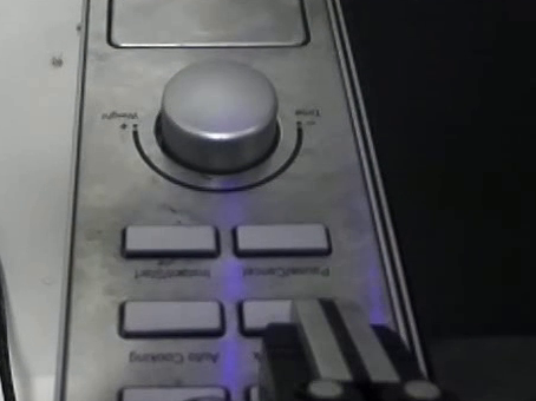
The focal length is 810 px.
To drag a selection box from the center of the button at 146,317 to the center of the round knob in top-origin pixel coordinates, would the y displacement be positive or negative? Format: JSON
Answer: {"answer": "negative"}
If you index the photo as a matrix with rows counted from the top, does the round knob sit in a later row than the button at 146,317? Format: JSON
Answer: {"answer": "no"}
